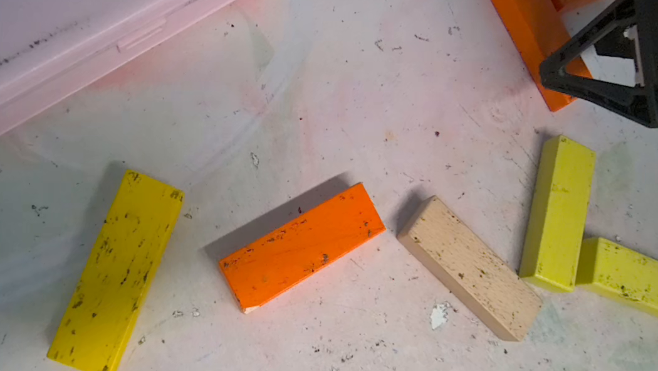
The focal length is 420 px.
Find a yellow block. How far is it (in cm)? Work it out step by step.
Pixel: (97, 326)
Edges: (87, 262), (148, 288)
Apparent size = √((148 - 87)² + (288 - 262)²) = 66 px
Actual size ≈ 3.0 cm
Depth = focal length × actual size / apparent size = 420 × 3.0 / 66 = 19.1 cm
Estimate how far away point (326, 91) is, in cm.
24.7
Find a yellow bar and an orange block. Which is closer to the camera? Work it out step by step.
Yellow bar: pixel (569, 161), depth ≈ 26.4 cm
Orange block: pixel (264, 268), depth ≈ 21.2 cm
Compare the depths: 21.2 < 26.4
Closer: orange block
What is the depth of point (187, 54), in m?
0.231
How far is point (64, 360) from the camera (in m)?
0.187
